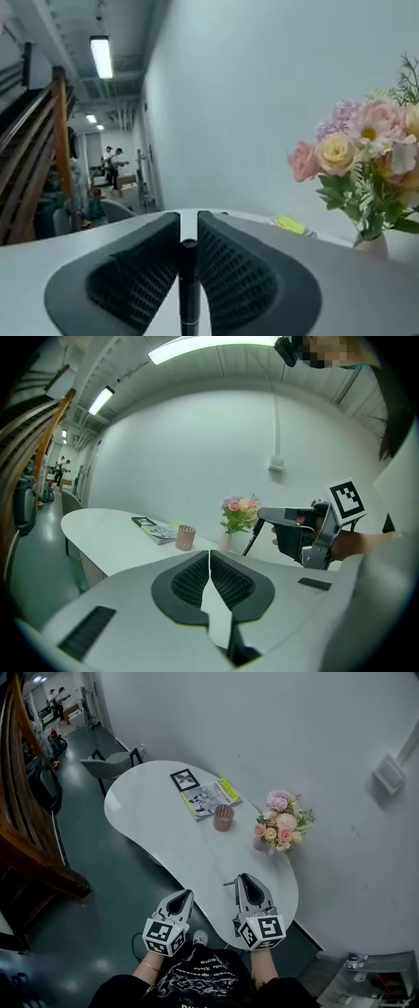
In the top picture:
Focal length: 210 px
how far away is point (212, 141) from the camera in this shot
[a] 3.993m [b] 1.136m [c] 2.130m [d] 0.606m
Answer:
[b] 1.136m
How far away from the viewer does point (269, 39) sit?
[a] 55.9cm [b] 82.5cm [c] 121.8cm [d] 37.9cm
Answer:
[a] 55.9cm
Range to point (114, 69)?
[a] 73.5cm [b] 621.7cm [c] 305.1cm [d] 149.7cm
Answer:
[c] 305.1cm
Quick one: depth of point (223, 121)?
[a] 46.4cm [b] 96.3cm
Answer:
[b] 96.3cm
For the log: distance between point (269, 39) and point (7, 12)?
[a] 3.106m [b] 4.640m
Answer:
[b] 4.640m
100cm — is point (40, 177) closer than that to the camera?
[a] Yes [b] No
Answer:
[b] No
